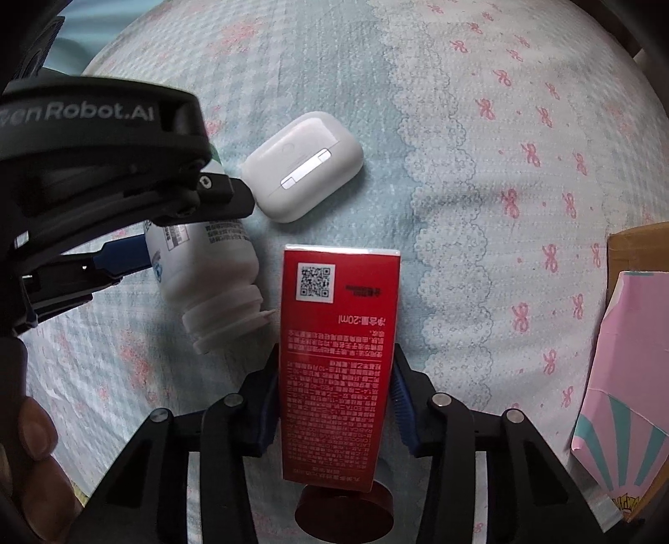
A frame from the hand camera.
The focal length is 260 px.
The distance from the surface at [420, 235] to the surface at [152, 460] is 13.8 cm.
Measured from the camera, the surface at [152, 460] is 4.5 cm away.
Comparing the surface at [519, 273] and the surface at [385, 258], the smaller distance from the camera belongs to the surface at [385, 258].
